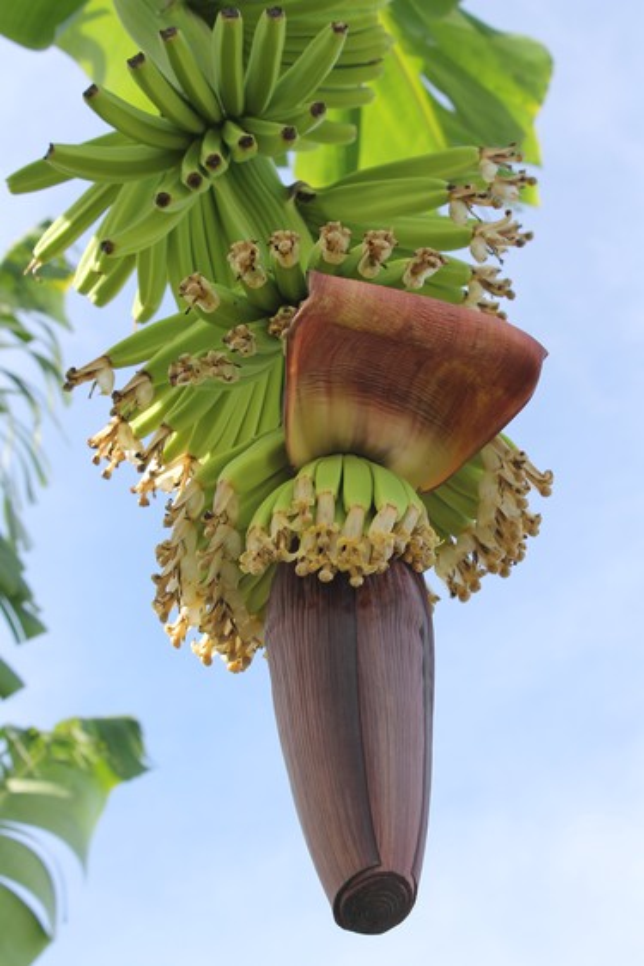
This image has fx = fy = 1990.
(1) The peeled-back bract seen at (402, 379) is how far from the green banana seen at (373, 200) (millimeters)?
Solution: 204 mm
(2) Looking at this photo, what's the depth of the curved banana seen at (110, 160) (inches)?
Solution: 57.8 in
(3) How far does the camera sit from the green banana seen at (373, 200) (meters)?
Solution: 1.465 m
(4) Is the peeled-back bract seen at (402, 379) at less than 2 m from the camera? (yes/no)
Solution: Yes
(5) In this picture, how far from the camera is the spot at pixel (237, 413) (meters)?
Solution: 1.517 m
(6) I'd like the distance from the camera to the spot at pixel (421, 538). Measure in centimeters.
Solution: 132.0 cm
